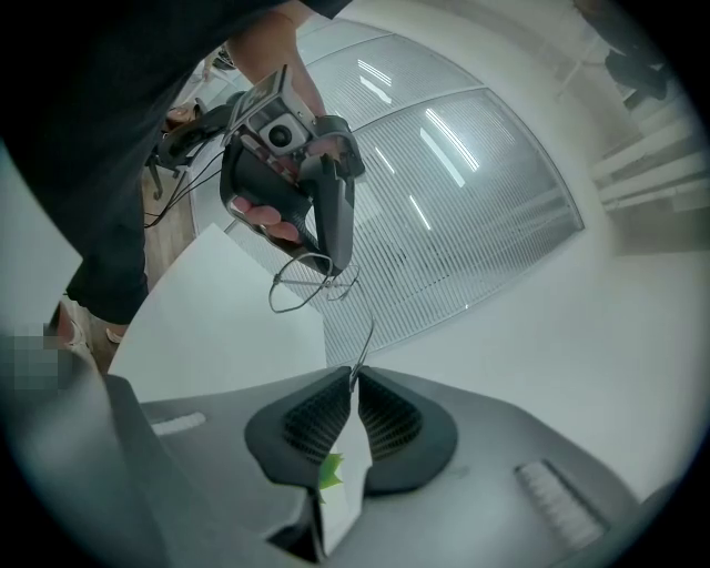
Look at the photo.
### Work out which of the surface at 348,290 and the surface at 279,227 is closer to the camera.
surface at 279,227

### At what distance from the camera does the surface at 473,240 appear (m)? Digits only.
0.634

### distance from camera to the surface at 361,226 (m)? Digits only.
0.722

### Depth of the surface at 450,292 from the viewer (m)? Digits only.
0.665

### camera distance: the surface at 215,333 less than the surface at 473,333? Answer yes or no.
Yes.

